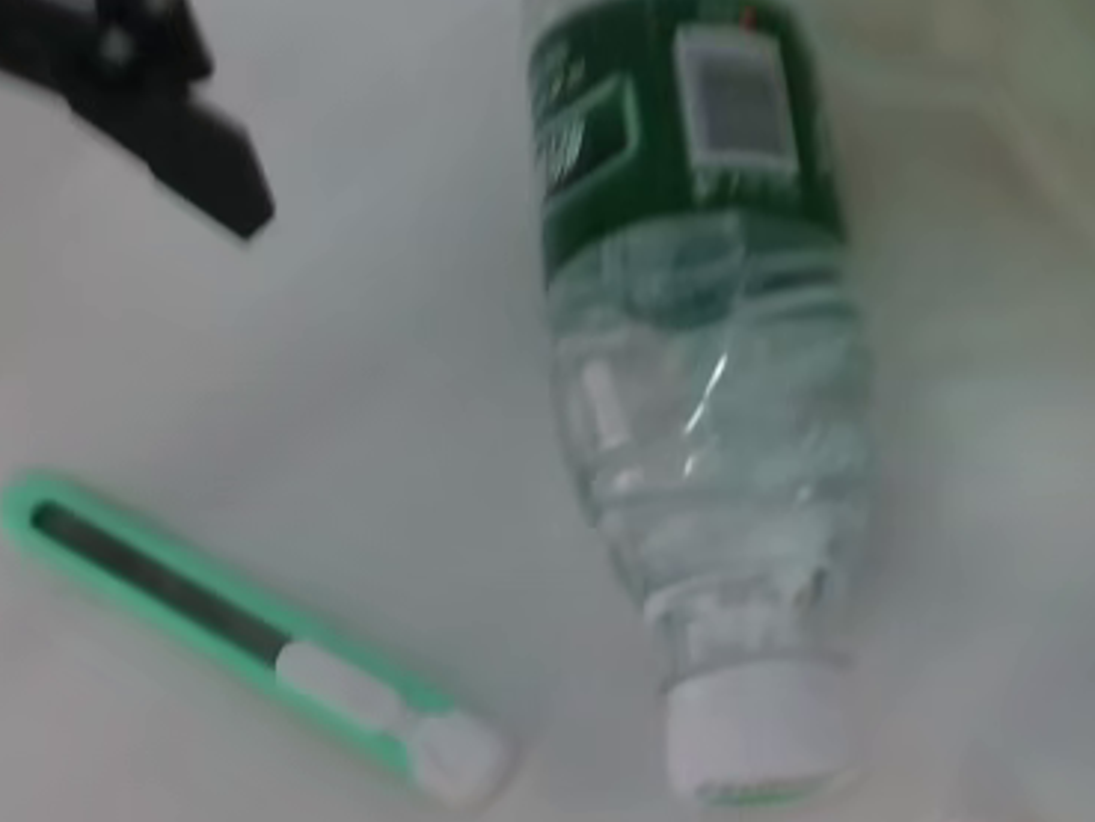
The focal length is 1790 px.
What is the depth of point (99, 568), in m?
0.364
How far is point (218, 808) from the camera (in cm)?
34.3
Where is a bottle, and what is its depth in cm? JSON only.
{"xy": [704, 319], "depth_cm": 31.1}
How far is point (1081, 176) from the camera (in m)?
0.377
